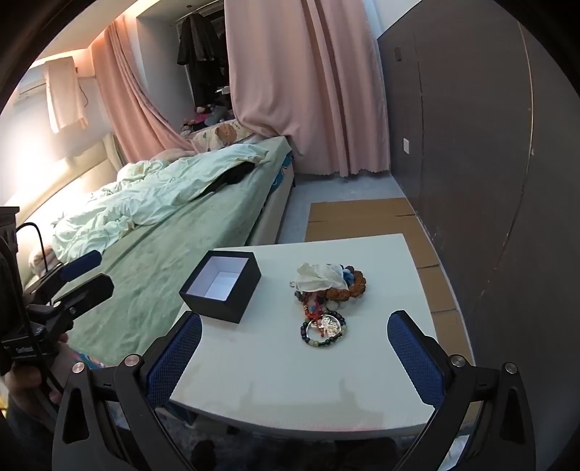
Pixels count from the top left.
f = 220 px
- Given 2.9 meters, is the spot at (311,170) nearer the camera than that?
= yes
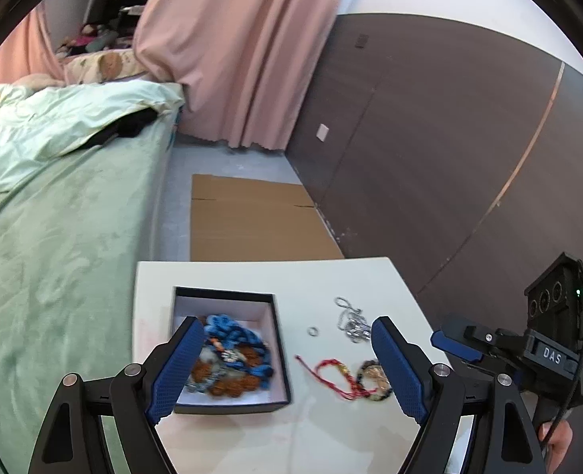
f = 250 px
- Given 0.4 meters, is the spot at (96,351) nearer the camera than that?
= yes
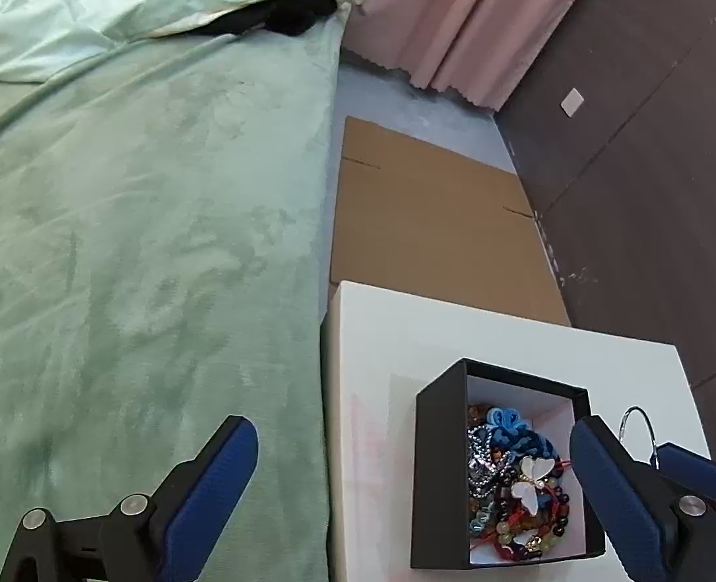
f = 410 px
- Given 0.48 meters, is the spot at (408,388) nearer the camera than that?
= yes
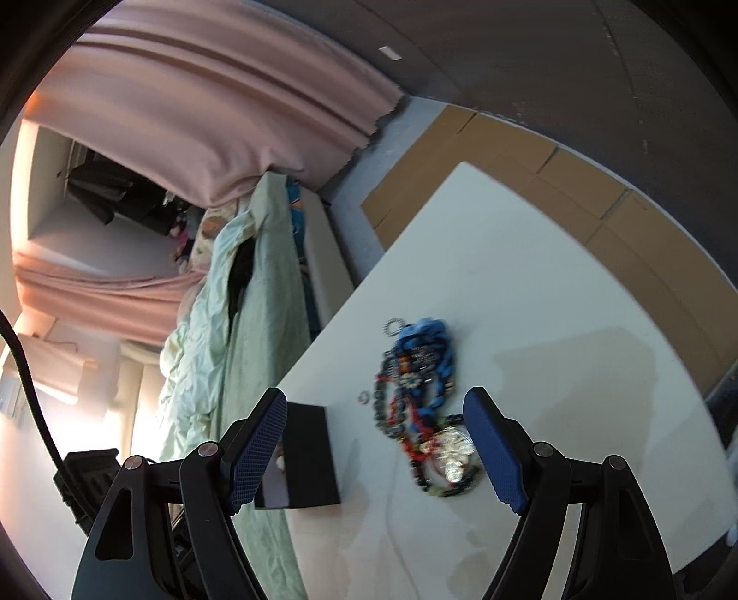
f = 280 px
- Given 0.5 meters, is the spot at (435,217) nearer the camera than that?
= yes
